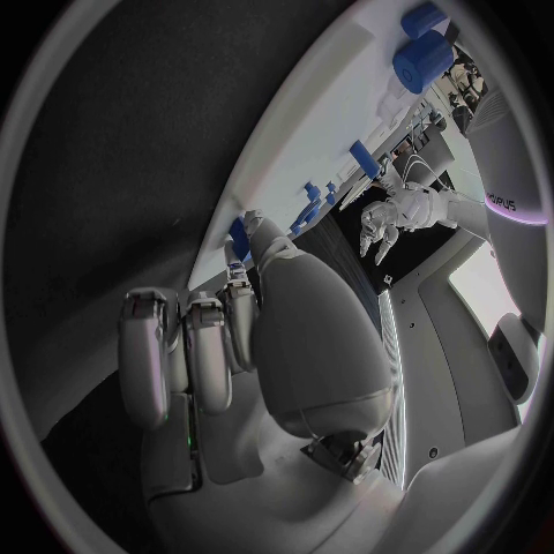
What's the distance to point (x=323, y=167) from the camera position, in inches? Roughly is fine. Roughly 5 in
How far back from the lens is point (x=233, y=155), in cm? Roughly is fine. Roughly 8 cm
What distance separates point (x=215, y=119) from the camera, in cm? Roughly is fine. Roughly 5 cm
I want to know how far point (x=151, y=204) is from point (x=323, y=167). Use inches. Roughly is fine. Roughly 6 in
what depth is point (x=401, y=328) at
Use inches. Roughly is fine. Roughly 74 in
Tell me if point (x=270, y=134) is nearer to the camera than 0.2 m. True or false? True
